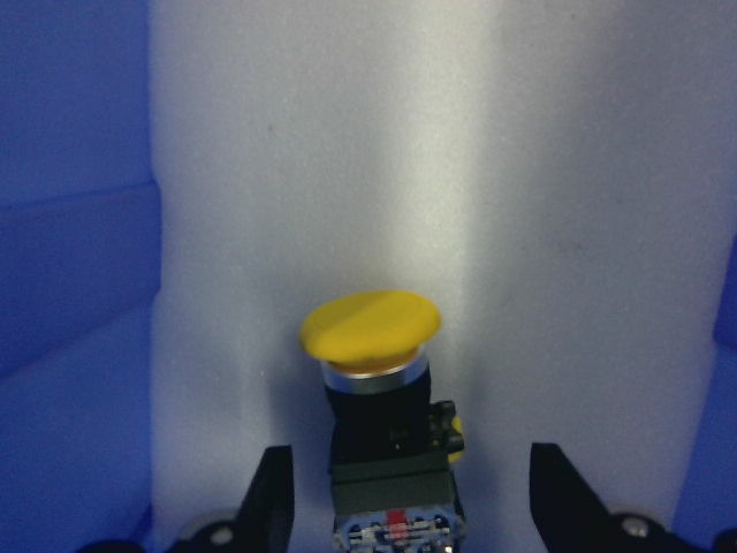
What is the two-direction offset between the gripper axis and the yellow button @ (x=366, y=328), in centimeters? Count right and up as positive.

(-1.3, +4.5)

